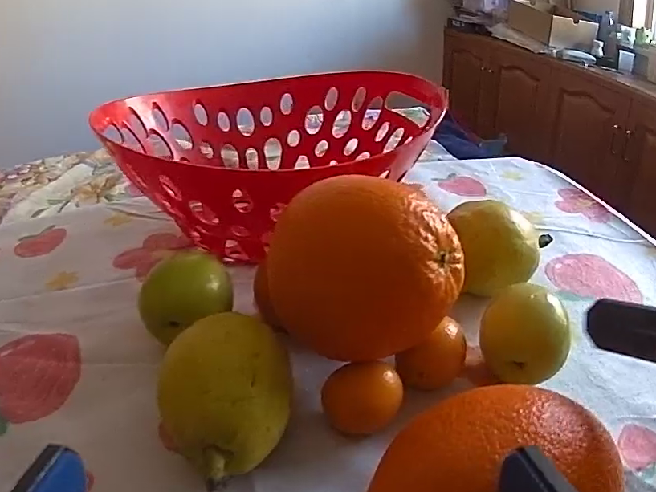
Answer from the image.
With y measured downward from the top of the image, whose center has the higher y number, the big orange at column 364, row 257 or the smooth orange citrus fruit at column 360, row 394?

the smooth orange citrus fruit

Lit by the same flash from equal distance, which of the big orange at column 364, row 257 or the smooth orange citrus fruit at column 360, row 394 would block less of the light?

the smooth orange citrus fruit

